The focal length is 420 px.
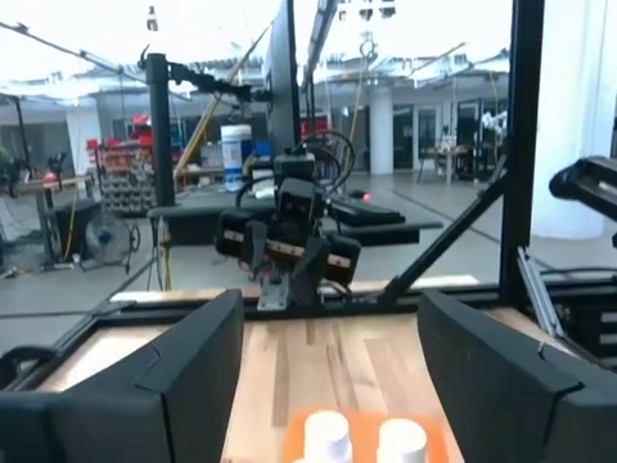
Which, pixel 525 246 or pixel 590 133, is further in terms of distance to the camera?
pixel 590 133

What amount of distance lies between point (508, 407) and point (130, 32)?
5102 millimetres

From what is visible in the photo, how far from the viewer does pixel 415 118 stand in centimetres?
489.5

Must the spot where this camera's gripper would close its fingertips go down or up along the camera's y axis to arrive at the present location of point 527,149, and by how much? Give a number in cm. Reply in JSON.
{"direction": "up", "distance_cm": 15.0}

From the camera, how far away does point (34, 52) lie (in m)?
4.393

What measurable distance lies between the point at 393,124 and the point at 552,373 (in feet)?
16.689

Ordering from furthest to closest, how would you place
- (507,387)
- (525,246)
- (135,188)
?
(135,188), (525,246), (507,387)

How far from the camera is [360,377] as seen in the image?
60.3 cm

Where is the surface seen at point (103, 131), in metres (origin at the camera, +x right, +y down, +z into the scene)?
(-2.315, -1.123, 4.601)

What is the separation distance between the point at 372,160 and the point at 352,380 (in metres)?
4.527

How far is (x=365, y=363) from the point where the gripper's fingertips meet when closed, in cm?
56.8

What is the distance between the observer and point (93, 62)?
438.9cm

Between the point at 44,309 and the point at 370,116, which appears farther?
the point at 370,116

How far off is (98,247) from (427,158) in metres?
3.717

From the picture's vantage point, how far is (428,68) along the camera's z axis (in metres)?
4.794

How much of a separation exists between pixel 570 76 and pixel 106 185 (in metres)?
4.185

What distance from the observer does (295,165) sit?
62.4 centimetres

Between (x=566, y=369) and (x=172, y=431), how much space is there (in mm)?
61

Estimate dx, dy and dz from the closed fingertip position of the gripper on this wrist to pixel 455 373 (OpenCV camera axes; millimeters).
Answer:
(24, 9, -23)

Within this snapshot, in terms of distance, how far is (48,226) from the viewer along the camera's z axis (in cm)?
386.0

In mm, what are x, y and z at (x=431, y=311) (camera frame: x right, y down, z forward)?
(29, 19, 98)

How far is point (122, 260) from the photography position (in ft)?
12.895

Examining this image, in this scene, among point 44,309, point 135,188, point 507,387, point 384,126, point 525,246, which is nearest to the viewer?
point 507,387

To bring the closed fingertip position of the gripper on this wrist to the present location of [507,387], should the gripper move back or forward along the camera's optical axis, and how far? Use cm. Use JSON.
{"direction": "back", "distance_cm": 4.0}

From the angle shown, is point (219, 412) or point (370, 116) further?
point (370, 116)

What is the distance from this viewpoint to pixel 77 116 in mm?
4563

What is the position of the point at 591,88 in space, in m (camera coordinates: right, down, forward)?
(2.193, -1.110, 3.281)
